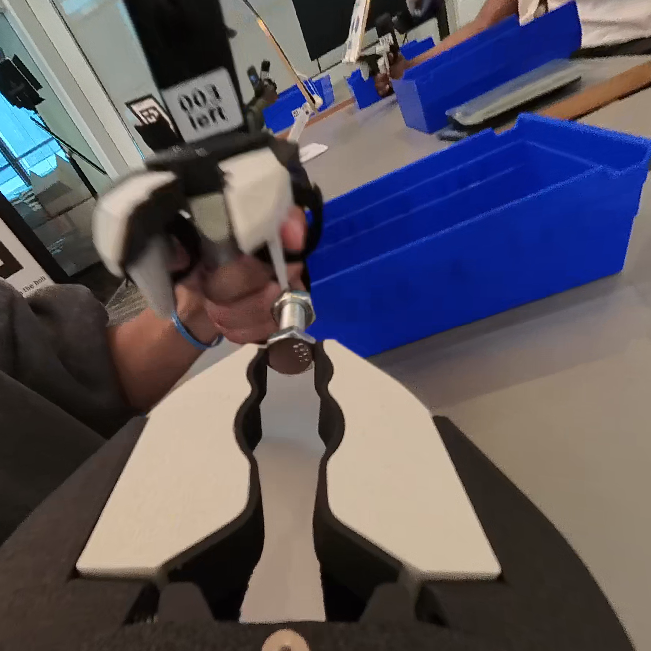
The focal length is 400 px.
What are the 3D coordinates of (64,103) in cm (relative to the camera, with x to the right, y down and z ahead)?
(-266.1, -220.5, 416.8)

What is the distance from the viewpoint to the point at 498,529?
6.8 centimetres

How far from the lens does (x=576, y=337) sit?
13.19 inches

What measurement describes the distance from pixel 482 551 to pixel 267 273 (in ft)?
0.67

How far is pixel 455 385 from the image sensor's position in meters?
0.34

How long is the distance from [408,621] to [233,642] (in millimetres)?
24

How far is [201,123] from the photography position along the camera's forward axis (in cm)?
25.2

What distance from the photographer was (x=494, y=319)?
1.268ft

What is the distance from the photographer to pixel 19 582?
0.05 metres

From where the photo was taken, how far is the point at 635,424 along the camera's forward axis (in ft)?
0.85

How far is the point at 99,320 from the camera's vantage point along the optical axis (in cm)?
41.2

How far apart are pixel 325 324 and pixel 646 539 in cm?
25.9

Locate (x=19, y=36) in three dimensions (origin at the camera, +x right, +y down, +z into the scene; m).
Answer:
(-2.916, -2.687, 3.949)

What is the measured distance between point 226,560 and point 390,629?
3.0 cm

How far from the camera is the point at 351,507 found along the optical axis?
0.07m

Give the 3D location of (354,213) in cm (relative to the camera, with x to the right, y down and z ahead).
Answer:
(3.1, -13.4, 52.8)
